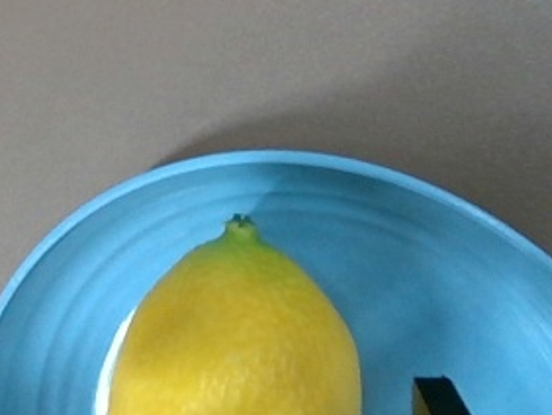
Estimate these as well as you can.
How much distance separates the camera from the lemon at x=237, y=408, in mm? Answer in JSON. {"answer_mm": 156}
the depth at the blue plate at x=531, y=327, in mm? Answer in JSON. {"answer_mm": 190}
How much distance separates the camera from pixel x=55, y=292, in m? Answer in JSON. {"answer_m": 0.216}
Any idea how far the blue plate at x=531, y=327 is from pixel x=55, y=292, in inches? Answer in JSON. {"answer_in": 5.0}
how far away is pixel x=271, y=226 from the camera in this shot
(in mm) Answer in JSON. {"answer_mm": 205}
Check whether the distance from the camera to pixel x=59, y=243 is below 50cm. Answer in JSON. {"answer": true}
